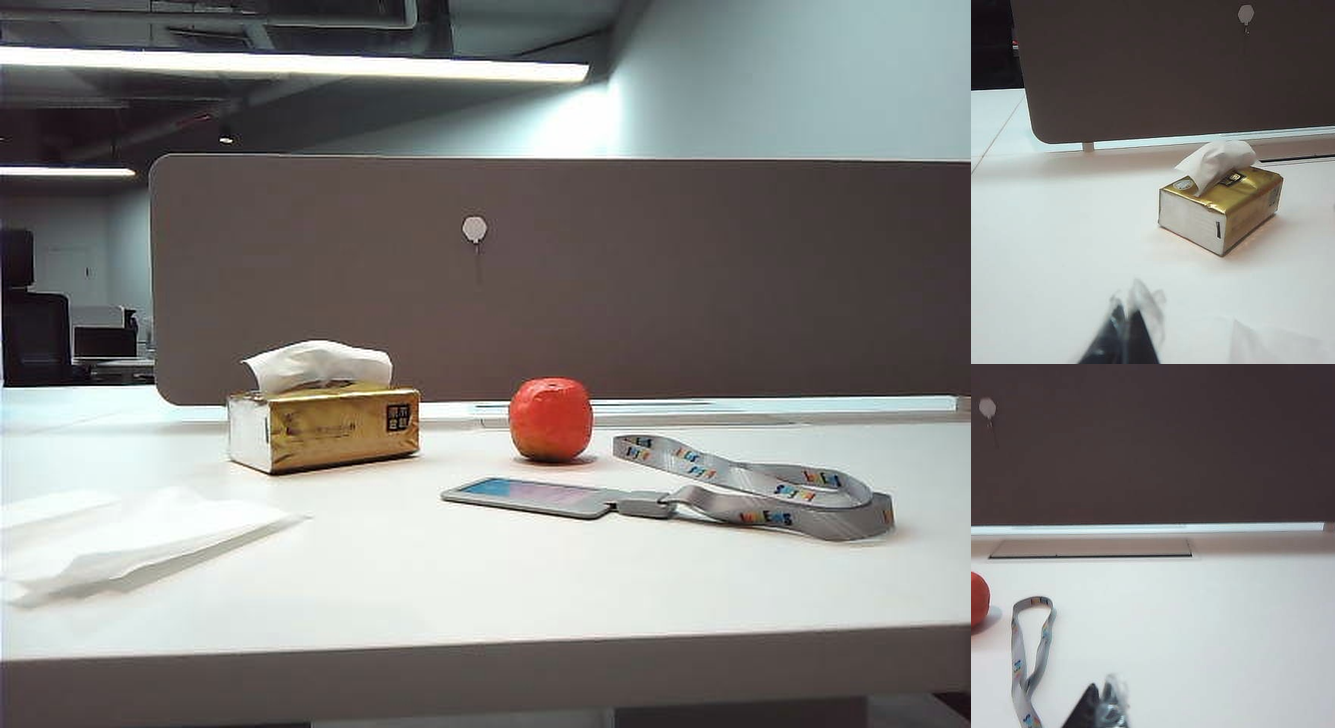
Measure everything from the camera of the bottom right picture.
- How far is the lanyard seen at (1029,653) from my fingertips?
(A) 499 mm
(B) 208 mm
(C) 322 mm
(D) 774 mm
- (C) 322 mm
